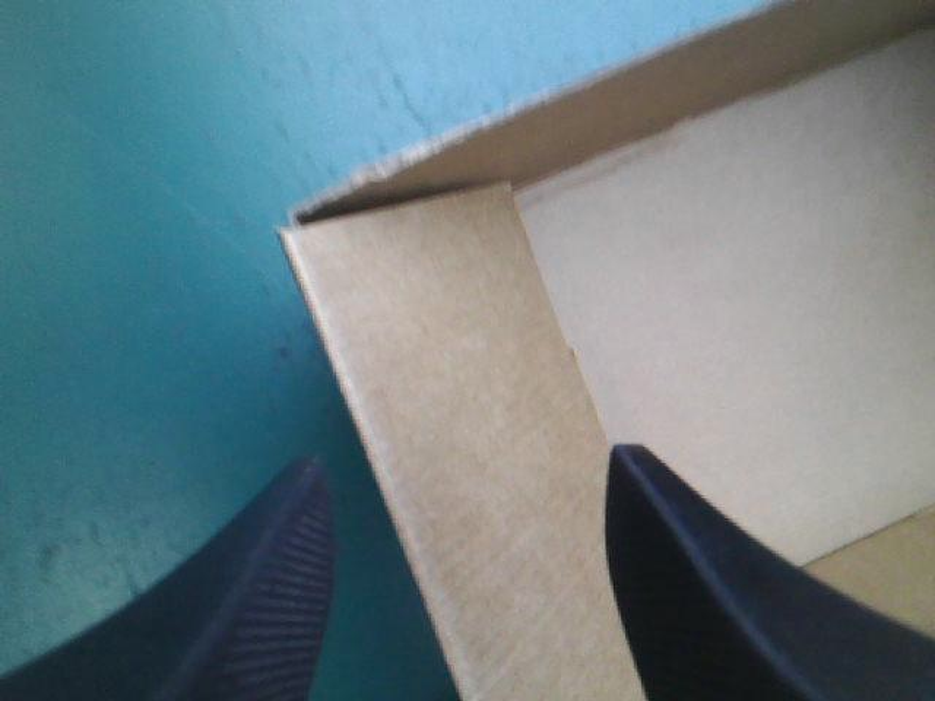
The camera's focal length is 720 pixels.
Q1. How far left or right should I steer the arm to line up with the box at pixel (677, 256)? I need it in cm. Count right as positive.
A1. +8.6

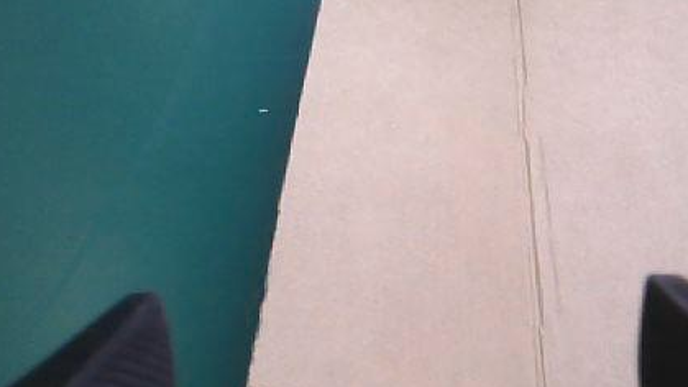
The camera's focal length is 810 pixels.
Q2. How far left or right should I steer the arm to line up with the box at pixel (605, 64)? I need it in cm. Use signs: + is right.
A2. +9.9

